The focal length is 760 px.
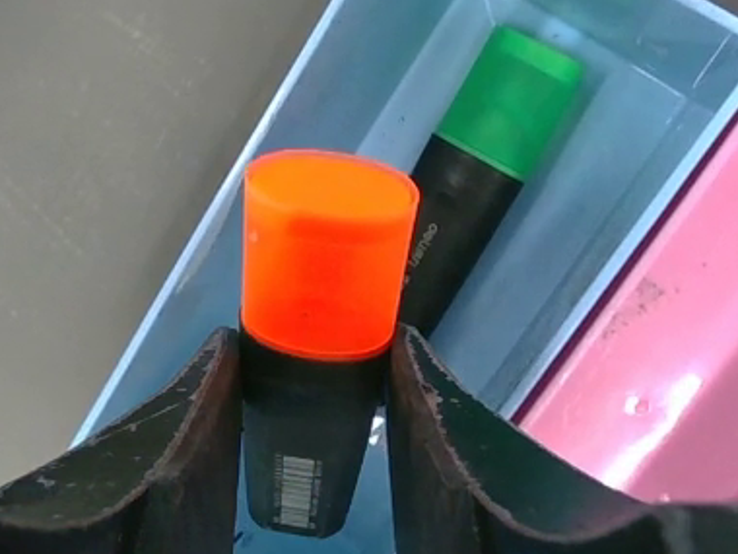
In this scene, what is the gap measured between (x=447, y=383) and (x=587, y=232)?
0.11 metres

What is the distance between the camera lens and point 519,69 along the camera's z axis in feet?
0.62

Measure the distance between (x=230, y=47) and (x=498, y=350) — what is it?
0.12 meters

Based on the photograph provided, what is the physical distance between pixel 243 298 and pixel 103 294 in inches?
4.93

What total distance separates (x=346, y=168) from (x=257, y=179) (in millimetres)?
16

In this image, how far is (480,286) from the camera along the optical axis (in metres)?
0.22

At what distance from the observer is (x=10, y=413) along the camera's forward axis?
25.5cm

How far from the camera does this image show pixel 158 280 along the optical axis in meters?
0.24

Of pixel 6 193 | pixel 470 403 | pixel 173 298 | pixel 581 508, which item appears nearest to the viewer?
pixel 581 508

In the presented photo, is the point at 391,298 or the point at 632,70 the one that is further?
the point at 632,70

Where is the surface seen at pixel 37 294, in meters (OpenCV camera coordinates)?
(-0.109, 0.006, 0.246)

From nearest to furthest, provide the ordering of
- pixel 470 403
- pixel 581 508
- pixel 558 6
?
pixel 581 508 → pixel 470 403 → pixel 558 6

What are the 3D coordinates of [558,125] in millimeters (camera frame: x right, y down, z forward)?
(51, -41, 205)

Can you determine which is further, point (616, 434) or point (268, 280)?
point (616, 434)

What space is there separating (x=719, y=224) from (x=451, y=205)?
0.235 feet

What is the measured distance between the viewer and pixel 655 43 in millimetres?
165

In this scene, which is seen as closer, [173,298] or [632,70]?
[173,298]

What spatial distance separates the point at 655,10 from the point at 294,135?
0.08 meters

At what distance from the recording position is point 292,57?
0.22 metres

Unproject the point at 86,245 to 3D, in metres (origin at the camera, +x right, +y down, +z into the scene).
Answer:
(-0.091, -0.010, 0.241)

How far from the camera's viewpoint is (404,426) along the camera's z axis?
0.11m

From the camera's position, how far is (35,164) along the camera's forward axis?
239 millimetres

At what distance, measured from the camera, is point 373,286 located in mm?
126
